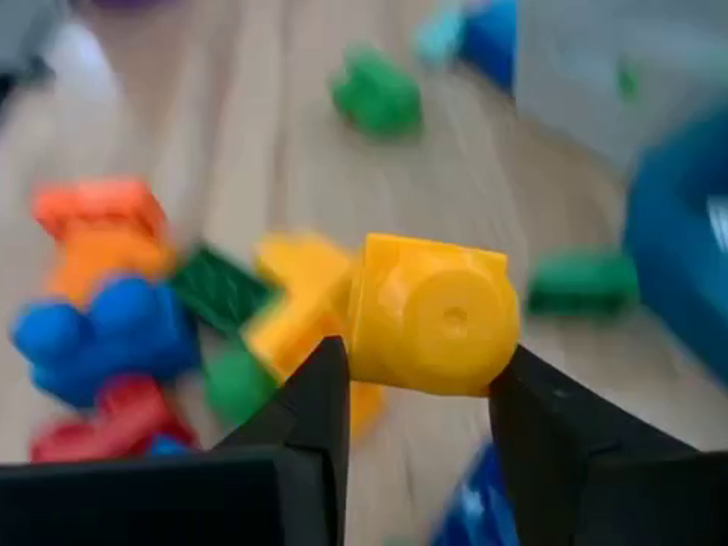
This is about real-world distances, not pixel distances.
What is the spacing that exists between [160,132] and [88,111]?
0.245ft

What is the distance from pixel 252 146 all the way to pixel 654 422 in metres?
0.289

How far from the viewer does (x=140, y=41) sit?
1.455ft

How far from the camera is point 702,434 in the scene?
206mm

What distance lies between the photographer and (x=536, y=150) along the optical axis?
0.317 m

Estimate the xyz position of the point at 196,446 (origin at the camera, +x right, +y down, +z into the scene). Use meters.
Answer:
(-0.074, 0.077, 0.218)

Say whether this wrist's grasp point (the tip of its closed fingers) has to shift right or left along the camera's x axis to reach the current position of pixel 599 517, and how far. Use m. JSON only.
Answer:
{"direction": "right", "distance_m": 0.017}

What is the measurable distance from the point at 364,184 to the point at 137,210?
0.441 ft

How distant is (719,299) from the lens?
19.1 centimetres

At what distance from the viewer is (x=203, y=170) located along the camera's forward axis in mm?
335

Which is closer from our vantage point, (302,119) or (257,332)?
(257,332)

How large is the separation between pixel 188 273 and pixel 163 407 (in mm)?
73

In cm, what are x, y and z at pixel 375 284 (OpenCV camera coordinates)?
(0.2, 0.2, 9.1)

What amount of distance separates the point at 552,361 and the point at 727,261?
0.273 feet

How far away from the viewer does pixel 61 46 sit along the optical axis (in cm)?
45.3

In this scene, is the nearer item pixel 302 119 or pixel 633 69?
pixel 633 69

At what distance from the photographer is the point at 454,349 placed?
3.32 inches

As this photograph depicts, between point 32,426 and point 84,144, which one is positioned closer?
point 32,426

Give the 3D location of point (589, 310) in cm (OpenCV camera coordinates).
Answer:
(10.9, 1.8, 23.4)

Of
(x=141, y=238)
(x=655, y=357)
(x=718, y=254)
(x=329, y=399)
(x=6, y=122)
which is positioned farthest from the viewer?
(x=6, y=122)

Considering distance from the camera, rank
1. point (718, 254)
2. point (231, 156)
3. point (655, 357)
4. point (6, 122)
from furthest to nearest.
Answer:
point (6, 122), point (231, 156), point (655, 357), point (718, 254)

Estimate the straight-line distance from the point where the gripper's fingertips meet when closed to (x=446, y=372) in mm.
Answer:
24

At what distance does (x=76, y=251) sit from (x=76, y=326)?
7.0cm

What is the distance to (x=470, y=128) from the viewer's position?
335 mm

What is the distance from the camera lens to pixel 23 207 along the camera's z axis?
33.2 cm

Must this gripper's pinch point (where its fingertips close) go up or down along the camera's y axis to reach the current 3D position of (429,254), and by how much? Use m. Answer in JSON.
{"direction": "up", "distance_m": 0.023}

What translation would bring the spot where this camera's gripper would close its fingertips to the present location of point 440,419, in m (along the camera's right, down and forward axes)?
(0.022, 0.047, 0.114)
